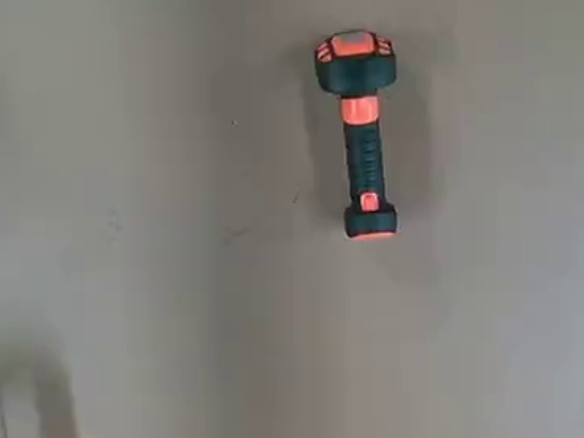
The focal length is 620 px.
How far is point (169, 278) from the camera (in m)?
0.642
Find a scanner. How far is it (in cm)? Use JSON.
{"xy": [368, 148], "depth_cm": 54.2}
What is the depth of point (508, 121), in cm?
59.3
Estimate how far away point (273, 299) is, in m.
0.639
